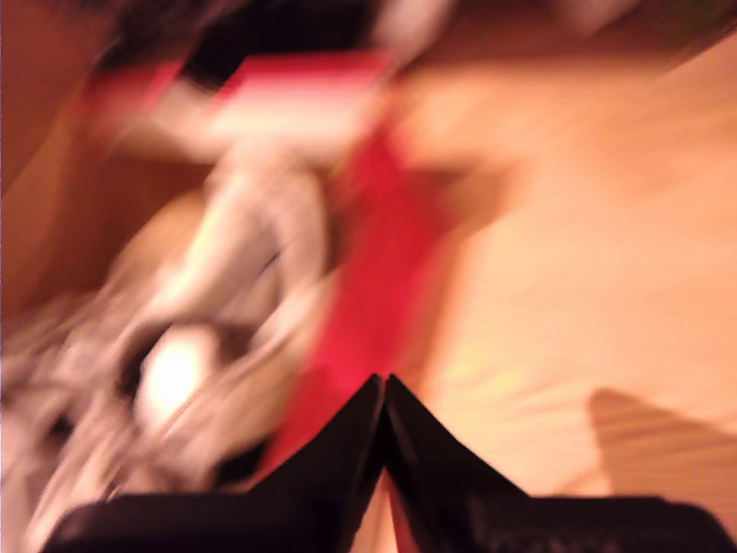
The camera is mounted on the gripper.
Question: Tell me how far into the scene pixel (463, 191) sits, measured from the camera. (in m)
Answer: 0.324 meters.

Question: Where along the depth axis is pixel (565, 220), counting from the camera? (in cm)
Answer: 28.8 centimeters.

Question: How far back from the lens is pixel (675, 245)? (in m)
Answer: 0.259 meters.

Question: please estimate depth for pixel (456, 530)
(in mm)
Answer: 62 millimeters.

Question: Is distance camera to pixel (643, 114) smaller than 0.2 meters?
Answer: No.

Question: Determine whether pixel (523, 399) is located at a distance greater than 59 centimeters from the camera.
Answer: No.

